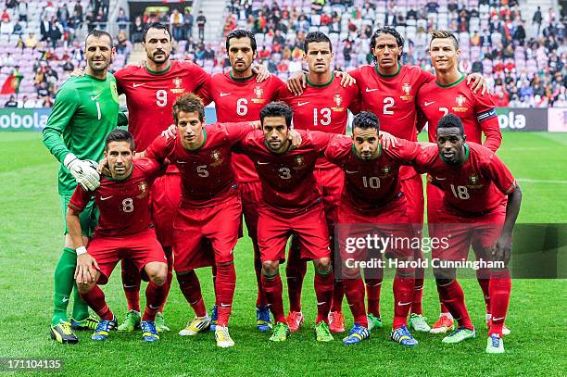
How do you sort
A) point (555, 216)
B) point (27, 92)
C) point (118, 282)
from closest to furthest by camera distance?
1. point (118, 282)
2. point (555, 216)
3. point (27, 92)

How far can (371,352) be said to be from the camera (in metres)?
12.0

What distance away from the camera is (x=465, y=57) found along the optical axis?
6494cm

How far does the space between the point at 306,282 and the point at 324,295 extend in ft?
15.1

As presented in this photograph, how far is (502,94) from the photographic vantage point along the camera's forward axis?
2290 inches

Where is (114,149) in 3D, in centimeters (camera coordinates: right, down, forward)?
(-129, -30, 1255)

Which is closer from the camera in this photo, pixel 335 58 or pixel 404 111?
pixel 404 111

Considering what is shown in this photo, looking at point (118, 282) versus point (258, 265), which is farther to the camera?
point (118, 282)

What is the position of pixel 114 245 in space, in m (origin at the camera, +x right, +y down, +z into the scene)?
(-1.34, 0.45, 12.97)

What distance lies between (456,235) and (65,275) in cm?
312

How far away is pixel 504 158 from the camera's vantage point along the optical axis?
129ft

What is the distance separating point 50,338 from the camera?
41.3 feet

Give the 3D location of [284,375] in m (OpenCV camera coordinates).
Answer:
(0.01, 1.24, 10.84)

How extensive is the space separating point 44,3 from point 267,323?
60.4 metres

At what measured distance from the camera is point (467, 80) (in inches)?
557

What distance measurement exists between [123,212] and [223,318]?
47.1 inches

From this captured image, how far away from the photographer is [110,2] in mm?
72187

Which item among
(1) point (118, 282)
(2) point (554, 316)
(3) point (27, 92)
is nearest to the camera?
(2) point (554, 316)

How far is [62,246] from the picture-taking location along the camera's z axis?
67.3 feet

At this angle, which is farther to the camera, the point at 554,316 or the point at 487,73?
the point at 487,73

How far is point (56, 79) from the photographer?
206ft

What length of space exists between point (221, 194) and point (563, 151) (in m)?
30.6

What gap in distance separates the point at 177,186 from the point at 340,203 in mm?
1532
